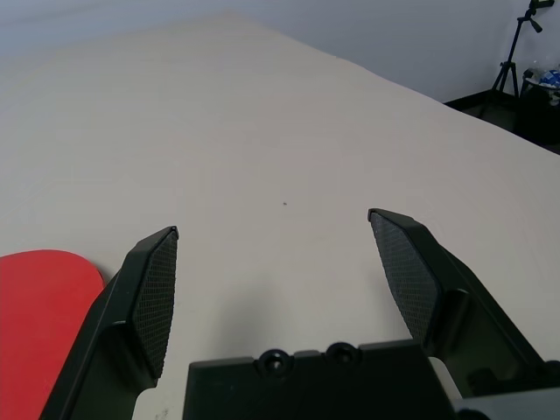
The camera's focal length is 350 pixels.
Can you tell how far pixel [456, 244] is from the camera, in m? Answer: 0.221 m.
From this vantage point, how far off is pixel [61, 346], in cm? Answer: 17.2 cm.
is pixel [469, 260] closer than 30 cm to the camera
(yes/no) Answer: Yes.
